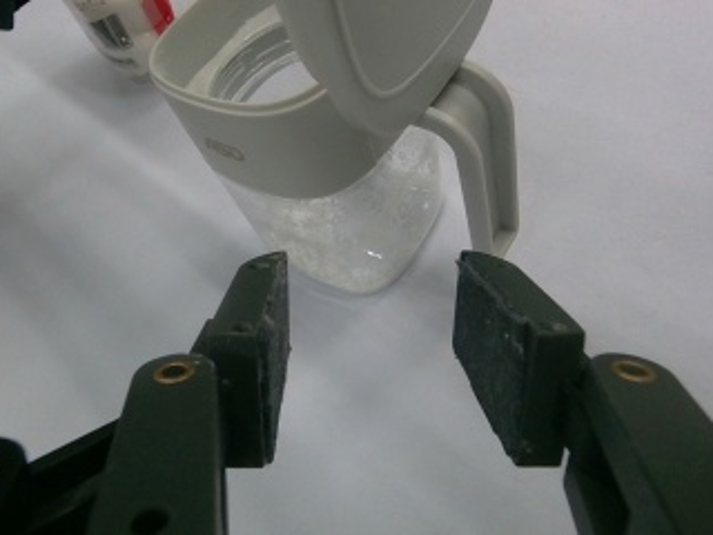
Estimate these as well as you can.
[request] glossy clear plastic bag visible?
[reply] Nope
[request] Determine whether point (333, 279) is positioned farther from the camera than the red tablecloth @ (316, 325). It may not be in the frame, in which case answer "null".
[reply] null
[request] What's the camera's distance to point (74, 464)? Answer in cm. Number only.
[reply] 6
[request] Find the distance between point (680, 364) and point (560, 201). Answer in cm. Number only.
[reply] 8
[request] Do you see a jar anywhere?
[reply] Yep
